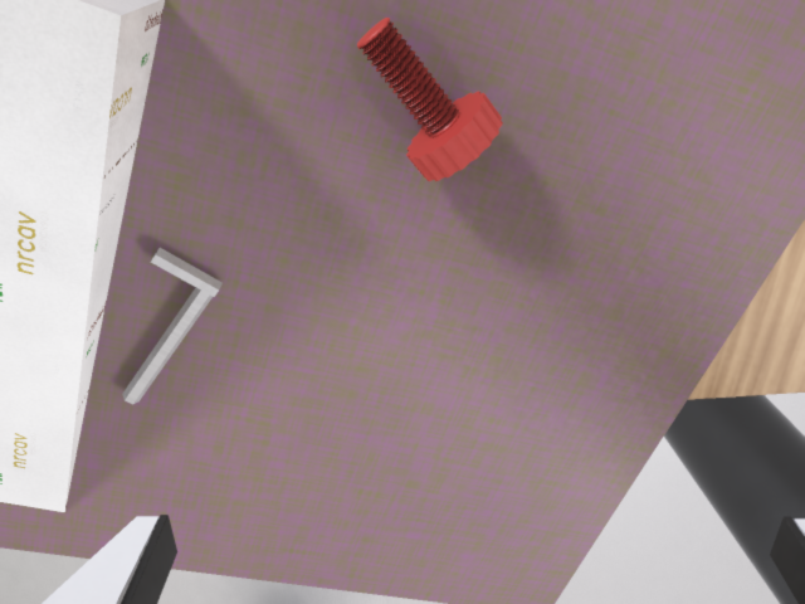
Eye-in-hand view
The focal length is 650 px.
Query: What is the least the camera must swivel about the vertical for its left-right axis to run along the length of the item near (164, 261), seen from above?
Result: about 52°
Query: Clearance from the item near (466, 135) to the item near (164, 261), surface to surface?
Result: about 6.4 cm
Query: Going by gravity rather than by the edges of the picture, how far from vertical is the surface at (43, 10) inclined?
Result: about 77°
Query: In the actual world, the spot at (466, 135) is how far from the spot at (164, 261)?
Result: about 8.8 cm
